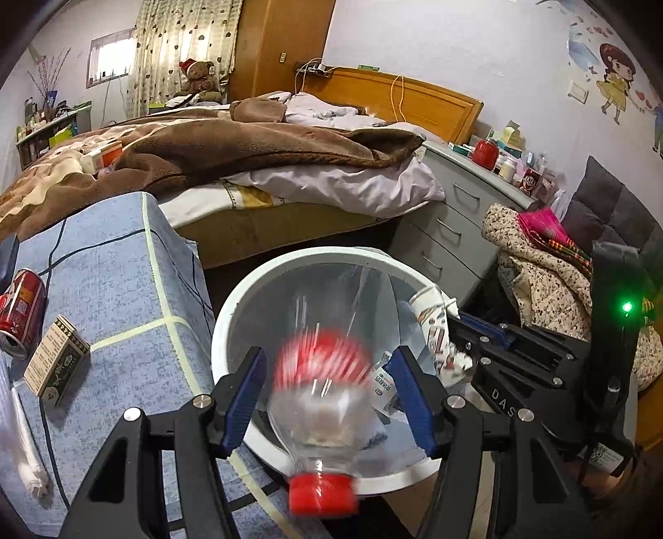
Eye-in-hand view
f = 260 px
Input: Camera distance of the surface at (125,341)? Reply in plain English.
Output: The camera is 6.2 inches from the surface at (125,341).
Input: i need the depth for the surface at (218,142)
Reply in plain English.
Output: Close to 19.9 inches.
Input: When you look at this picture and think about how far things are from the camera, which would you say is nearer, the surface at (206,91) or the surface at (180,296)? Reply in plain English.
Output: The surface at (180,296) is nearer.
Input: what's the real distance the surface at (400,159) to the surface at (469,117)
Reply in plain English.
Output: Estimated: 19.6 inches.
